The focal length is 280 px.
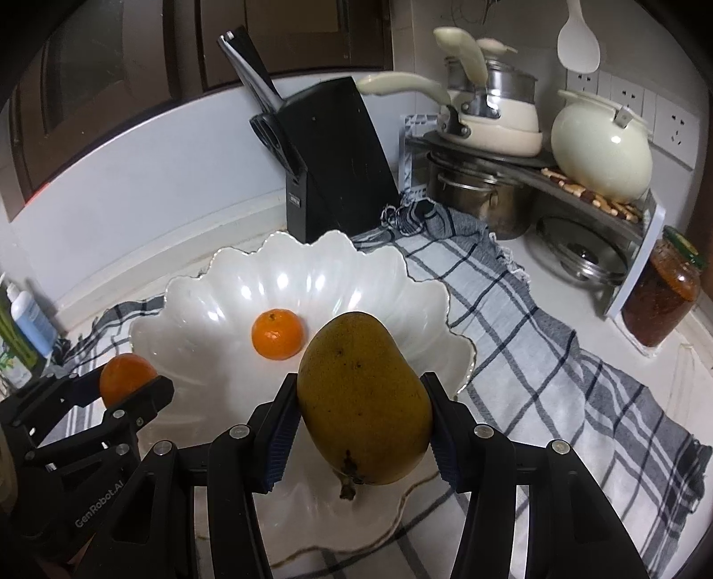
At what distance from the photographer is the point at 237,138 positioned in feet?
1.059

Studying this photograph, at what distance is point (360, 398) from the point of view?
0.089 m

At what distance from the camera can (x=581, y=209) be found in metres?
0.221

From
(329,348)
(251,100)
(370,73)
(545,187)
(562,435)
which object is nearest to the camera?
(329,348)

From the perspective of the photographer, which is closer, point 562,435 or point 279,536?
point 279,536

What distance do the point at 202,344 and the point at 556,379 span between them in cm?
34.9

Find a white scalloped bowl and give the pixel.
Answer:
(214,285)

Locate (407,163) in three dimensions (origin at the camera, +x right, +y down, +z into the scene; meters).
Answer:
(0.081, -0.245, 0.422)

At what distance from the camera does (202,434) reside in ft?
0.610

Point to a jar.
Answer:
[659, 303]

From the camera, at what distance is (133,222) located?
1.001 ft

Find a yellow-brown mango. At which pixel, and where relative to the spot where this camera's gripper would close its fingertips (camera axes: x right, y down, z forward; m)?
(363, 401), offset (0.000, -0.005, -0.041)

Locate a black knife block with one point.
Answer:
(329, 156)

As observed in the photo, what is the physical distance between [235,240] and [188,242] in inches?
3.16

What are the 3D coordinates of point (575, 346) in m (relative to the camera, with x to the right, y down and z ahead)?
(0.211, 0.039, 0.206)

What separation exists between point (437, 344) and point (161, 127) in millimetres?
441

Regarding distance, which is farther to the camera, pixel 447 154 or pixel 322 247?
pixel 447 154

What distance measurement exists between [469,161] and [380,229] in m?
0.168

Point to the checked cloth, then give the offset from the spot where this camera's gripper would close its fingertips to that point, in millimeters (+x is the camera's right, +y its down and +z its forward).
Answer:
[556,356], offset (192, 13, 88)

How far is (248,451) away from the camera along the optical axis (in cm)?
6.8

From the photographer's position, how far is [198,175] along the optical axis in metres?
0.327

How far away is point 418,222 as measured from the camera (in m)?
0.374
